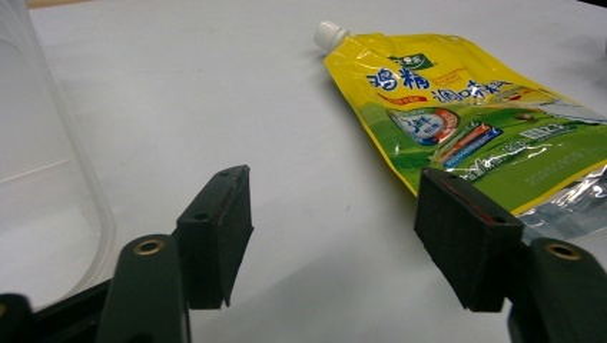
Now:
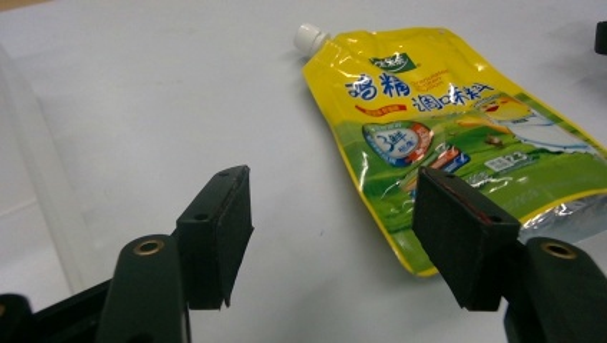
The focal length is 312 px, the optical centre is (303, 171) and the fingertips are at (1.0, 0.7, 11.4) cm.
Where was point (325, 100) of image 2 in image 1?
[348, 88]
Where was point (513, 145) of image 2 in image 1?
[546, 119]
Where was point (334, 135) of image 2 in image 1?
[358, 117]
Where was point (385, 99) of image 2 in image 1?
[405, 91]
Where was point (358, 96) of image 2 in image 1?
[379, 86]
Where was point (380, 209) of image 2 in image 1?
[412, 179]
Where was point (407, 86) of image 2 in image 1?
[426, 80]
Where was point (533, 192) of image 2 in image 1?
[576, 154]
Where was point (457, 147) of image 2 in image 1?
[487, 124]
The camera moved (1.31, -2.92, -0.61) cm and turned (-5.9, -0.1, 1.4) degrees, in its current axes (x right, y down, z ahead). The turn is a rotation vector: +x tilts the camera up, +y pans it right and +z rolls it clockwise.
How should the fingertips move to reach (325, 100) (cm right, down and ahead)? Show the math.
In image 1: (348, 88)
Lens distortion: small
Corrected for the turn = (348, 88) rotated by (5.9, 0.1, -1.4) degrees = (348, 51)
Shift in y = 51 - 100 = -49 px
Pixels from centre = 51 - 171 = -120 px
Depth = (focal length · move down - pixels from centre · move ahead) / shift = (312 · (-2.92) - (-120) · (-0.61)) / (-49) = (-911.04 - 73.2) / (-49) = -984.24 / (-49) = 20.1 cm
Right of the camera = (x - centre x) · depth / focal length = (325 - 303) · 20.1 / 312 = 1.4 cm
Down from the camera = (y - centre y) · depth / focal length = (100 - 171) · 20.1 / 312 = -4.6 cm
Offset = (right, down, depth) - fingertips = (1.4, -4.6, 20.1) - (1.0, 0.7, 11.4) = (0.4, -5.3, 8.7) cm
Would closing now pinch that exact spot? no
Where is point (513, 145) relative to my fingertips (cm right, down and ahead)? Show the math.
In image 1: (546, 119)
Lens distortion: small
Corrected for the turn = (546, 119) rotated by (5.9, 0.1, -1.4) degrees = (551, 79)
Shift in y = 79 - 145 = -66 px
Pixels from centre = 79 - 171 = -92 px
Depth = (focal length · move down - pixels from centre · move ahead) / shift = (312 · (-2.92) - (-92) · (-0.61)) / (-66) = (-911.04 - 56.12) / (-66) = -967.16 / (-66) = 14.7 cm
Right of the camera = (x - centre x) · depth / focal length = (513 - 303) · 14.7 / 312 = 9.9 cm
Down from the camera = (y - centre y) · depth / focal length = (145 - 171) · 14.7 / 312 = -1.2 cm
Offset = (right, down, depth) - fingertips = (9.9, -1.2, 14.7) - (1.0, 0.7, 11.4) = (8.9, -1.9, 3.3) cm
Would closing now pinch that exact spot? no
